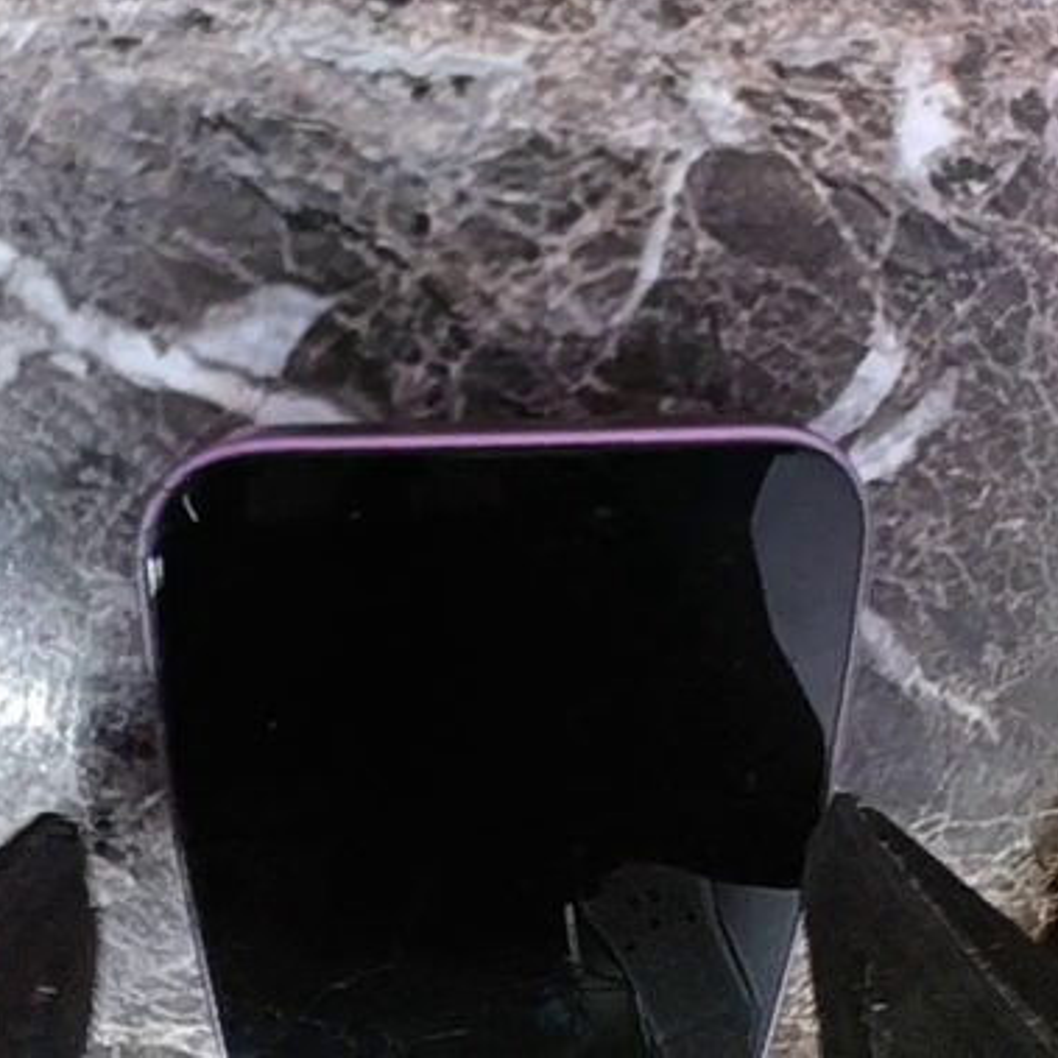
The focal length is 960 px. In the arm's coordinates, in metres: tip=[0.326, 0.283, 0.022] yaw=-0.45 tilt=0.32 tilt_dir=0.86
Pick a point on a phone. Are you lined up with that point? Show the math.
Phone: at (506, 682)
Where the gripper would land: (451, 853)
Gap right in the picture ≈ 0.006 m
Gap up in the picture ≈ 0.022 m
Picture right, in the arm's axes = (cos(yaw), sin(yaw)) = (cos(-0.45), sin(-0.45)) = (0.900, -0.435)
Picture up, in the arm's axes = (-sin(yaw), cos(yaw)) = (0.435, 0.900)
Move = gap right · picture right + gap up · picture up = 0.006 · (0.900, -0.435) + 0.022 · (0.435, 0.900) = (0.015, 0.017) m
Target = tip + move = (0.326, 0.283) + (0.015, 0.017) = (0.341, 0.300) m
Distance to move = √(0.015² + 0.017²) = 0.023 m
Lined up (within 0.02 m)? 0.023 ≥ 0.02, so no
